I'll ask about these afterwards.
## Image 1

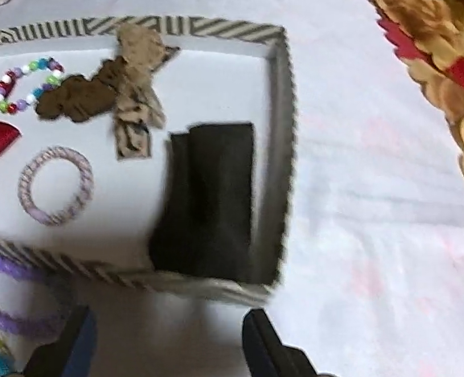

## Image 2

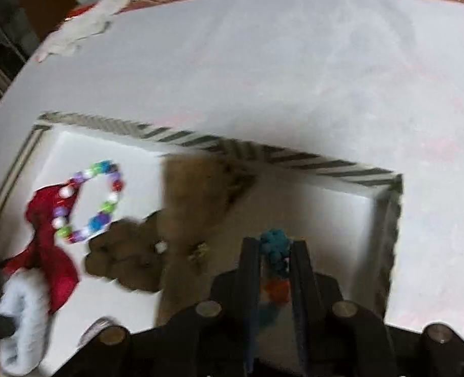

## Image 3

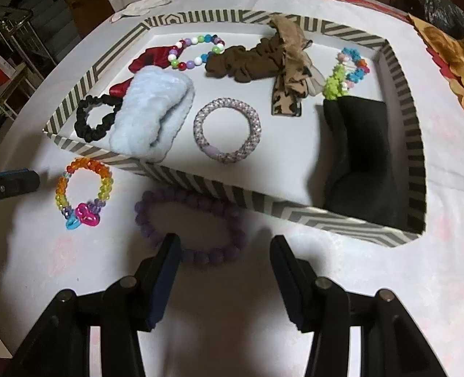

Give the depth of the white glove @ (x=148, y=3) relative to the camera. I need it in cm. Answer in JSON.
{"value_cm": 36.2}
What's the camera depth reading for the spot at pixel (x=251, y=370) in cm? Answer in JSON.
{"value_cm": 10.3}
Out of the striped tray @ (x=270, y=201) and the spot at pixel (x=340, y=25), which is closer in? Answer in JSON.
{"value": "striped tray @ (x=270, y=201)"}
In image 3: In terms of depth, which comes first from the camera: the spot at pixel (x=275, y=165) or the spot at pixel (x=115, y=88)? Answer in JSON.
{"value": "spot at pixel (x=275, y=165)"}
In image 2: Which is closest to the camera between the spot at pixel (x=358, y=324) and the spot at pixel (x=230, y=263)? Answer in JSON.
{"value": "spot at pixel (x=358, y=324)"}
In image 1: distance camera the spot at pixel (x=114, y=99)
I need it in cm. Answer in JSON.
{"value_cm": 23.5}
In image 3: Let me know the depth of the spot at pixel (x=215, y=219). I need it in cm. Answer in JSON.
{"value_cm": 14.5}
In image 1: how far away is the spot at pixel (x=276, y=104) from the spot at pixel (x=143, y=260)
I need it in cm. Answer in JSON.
{"value_cm": 15.3}
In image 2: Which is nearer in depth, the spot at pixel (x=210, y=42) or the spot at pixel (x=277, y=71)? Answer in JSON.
{"value": "spot at pixel (x=277, y=71)"}
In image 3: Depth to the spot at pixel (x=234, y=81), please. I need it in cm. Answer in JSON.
{"value_cm": 19.8}
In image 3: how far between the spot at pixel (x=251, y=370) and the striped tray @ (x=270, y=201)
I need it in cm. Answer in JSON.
{"value_cm": 10.6}
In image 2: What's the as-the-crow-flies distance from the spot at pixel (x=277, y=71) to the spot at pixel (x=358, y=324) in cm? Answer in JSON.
{"value_cm": 22.9}
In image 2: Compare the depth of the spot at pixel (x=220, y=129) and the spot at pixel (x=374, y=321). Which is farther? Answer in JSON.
{"value": "spot at pixel (x=220, y=129)"}
